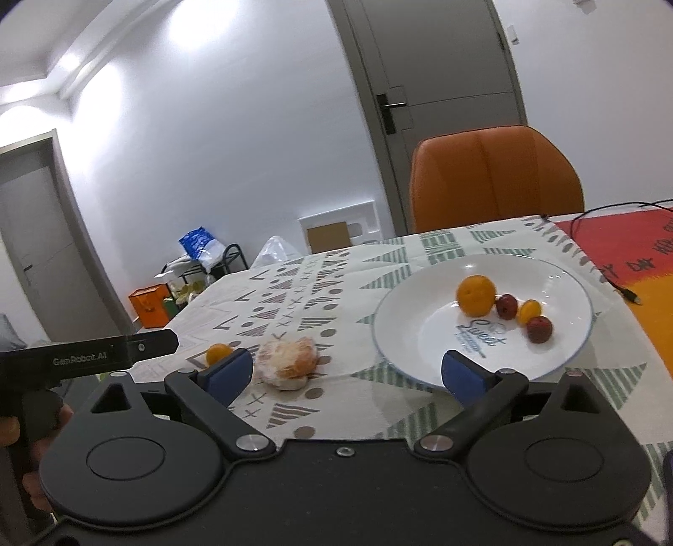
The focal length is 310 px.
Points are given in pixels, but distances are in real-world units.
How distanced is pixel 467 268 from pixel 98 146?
2.884 metres

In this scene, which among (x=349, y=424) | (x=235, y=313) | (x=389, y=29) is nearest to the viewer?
(x=349, y=424)

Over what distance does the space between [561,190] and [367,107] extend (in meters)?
1.201

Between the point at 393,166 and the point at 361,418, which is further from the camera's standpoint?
the point at 393,166

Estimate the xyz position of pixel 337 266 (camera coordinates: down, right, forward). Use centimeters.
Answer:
(-2.0, -1.4, 53.6)

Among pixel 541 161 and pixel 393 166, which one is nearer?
pixel 541 161

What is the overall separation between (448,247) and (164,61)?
2.258 metres

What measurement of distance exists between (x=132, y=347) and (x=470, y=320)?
0.304 metres

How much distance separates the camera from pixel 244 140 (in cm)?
171.5

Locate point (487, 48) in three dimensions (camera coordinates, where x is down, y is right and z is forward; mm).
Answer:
(-1246, 769, 1236)

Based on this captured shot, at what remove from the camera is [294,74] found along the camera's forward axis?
1490mm

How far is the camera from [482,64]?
1.288 metres

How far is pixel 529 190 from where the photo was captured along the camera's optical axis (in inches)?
27.98

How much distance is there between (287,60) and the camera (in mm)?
1455

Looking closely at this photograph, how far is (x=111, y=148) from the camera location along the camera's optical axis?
184.0cm

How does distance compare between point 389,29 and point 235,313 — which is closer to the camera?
point 235,313

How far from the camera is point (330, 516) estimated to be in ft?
0.127

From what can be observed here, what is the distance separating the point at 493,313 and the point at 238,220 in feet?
6.282

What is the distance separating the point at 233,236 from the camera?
2024 mm

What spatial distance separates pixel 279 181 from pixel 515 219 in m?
1.552

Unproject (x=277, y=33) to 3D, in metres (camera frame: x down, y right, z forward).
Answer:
(-1.418, -0.393, 1.378)

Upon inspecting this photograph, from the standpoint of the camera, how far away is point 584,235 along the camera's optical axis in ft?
1.305

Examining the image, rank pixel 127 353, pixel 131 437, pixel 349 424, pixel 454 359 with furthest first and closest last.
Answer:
1. pixel 349 424
2. pixel 127 353
3. pixel 454 359
4. pixel 131 437
